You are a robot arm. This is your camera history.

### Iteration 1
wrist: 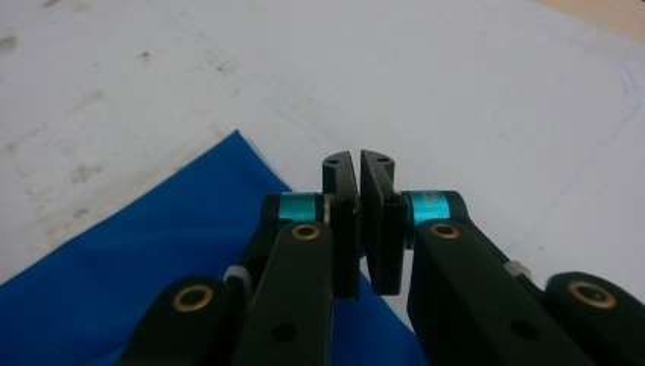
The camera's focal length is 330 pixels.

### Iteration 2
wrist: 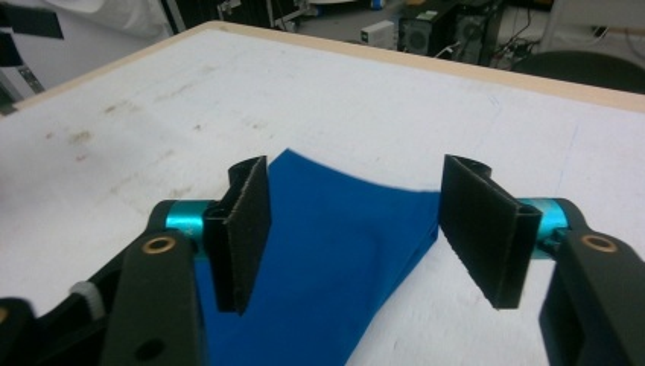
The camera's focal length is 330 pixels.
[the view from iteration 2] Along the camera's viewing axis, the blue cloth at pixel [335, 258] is ten inches out.
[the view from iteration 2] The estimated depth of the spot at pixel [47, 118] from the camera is nineteen inches.
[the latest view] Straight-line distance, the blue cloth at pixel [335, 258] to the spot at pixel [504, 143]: eight inches.
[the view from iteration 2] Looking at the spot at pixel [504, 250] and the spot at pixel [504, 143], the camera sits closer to the spot at pixel [504, 250].
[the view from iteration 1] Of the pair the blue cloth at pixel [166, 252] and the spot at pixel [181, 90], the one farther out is the spot at pixel [181, 90].
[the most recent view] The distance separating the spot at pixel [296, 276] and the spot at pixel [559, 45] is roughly eighty-nine inches.
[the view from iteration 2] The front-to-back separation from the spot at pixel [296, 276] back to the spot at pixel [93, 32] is fifty-four inches.
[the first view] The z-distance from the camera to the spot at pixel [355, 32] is ten inches.
